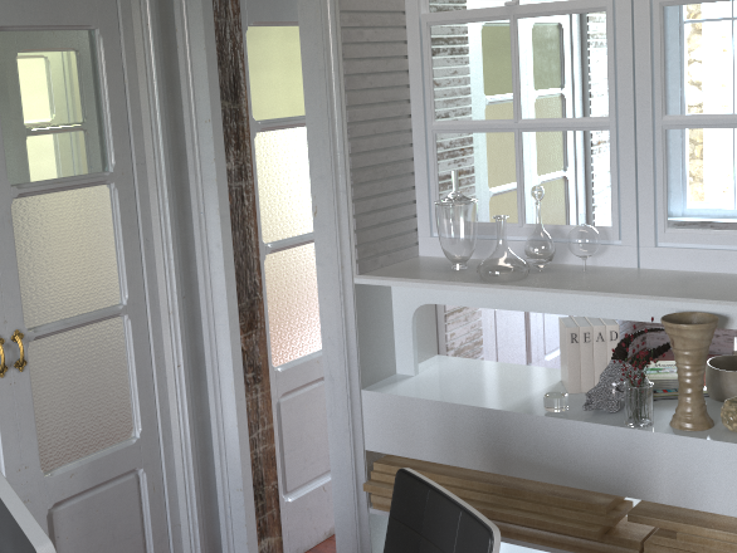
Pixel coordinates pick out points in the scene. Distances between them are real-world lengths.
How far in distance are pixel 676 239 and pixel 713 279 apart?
0.61ft

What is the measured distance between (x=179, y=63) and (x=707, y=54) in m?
1.60

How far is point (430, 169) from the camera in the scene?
3.44 metres

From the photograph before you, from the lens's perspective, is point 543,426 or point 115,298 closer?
point 543,426

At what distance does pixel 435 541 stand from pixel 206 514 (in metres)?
1.58

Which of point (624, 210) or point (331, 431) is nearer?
point (624, 210)

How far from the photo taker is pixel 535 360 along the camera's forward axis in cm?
574

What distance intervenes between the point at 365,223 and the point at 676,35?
1.02 meters

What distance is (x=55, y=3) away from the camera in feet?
10.4

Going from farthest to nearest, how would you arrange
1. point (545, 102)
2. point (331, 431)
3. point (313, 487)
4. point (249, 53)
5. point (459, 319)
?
point (459, 319) > point (313, 487) > point (249, 53) > point (331, 431) > point (545, 102)

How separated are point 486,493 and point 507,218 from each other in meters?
0.78

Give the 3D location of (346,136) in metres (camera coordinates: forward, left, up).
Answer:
(3.20, 0.06, 0.40)

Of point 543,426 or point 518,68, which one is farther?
point 518,68

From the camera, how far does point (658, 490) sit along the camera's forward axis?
9.30 ft

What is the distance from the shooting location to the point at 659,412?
2.95 metres

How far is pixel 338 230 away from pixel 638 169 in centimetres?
87

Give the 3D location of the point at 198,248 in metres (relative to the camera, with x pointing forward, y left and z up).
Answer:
(3.60, 0.55, 0.09)

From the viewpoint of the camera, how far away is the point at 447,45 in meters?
3.35

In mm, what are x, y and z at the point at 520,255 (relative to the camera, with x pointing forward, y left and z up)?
(3313, -452, 62)

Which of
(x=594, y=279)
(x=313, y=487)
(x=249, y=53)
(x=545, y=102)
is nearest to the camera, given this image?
(x=594, y=279)

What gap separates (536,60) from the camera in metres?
3.19

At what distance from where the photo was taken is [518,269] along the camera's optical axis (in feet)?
9.91

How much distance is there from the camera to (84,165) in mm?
3319
